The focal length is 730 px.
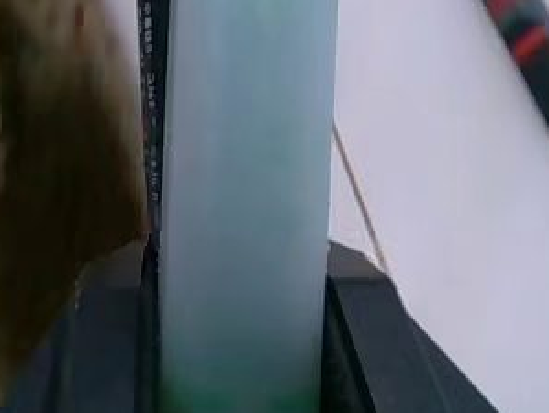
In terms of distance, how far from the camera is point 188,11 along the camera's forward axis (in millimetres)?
73

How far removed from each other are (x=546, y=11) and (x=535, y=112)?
6.5 centimetres

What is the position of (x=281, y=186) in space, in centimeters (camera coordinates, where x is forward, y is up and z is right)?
(7.2, 0.2, 0.1)

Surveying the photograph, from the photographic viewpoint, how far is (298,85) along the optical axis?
73mm

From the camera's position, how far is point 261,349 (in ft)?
0.237

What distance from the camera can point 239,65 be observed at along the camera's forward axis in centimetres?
7.1

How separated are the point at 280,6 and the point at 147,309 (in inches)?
1.30

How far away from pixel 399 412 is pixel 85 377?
0.090ft

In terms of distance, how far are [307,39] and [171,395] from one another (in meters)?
0.038

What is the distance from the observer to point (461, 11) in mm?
469

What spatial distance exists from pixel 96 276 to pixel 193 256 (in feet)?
0.039

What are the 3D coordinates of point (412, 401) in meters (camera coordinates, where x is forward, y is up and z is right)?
(0.066, -0.017, 0.012)

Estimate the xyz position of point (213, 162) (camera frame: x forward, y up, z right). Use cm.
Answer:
(7.1, 0.4, -0.6)

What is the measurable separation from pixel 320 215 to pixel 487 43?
0.423 metres

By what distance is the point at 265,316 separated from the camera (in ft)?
0.236

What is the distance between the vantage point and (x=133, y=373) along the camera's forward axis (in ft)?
0.207

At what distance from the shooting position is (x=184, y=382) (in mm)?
72

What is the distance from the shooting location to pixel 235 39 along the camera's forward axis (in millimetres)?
71
